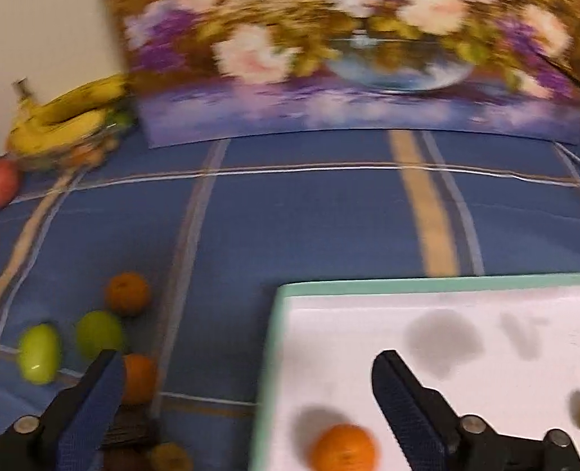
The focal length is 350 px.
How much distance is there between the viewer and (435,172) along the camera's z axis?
1.045 feet

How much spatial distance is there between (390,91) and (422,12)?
0.333ft

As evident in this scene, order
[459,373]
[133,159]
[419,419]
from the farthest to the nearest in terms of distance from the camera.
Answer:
[133,159], [459,373], [419,419]

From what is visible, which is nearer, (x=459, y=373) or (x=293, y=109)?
(x=459, y=373)

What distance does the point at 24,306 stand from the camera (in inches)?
10.37

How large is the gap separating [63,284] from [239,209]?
0.187 m

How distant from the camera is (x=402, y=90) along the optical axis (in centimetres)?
34.6

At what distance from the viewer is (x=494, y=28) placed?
28.3 cm

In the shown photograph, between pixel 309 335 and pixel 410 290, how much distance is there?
76 mm

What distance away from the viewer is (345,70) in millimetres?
340

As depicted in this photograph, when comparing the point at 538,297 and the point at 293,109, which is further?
the point at 293,109

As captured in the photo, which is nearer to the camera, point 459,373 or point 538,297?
point 459,373

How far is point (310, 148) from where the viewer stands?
1.192 feet

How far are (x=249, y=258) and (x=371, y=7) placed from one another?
28.2 cm

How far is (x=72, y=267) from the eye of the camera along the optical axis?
0.950 ft

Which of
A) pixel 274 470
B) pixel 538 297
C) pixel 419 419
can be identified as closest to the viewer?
pixel 419 419

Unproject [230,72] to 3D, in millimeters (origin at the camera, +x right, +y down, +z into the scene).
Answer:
(-60, -181, 348)

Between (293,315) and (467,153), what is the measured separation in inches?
10.39

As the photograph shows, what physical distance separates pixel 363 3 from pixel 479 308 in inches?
11.91

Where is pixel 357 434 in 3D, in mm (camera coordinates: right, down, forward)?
(38, 102, 157)

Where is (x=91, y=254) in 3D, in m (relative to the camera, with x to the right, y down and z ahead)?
(-0.193, 0.016, 0.298)

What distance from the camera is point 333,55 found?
0.331 metres

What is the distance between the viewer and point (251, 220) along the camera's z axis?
30.0cm
